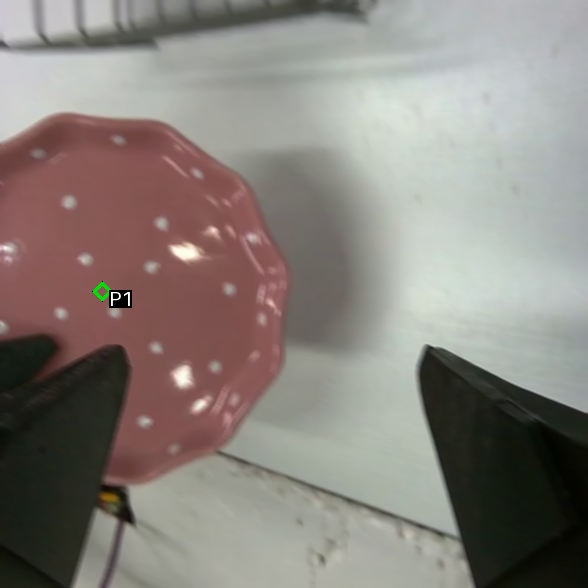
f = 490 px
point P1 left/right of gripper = left
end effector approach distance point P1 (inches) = 3.7
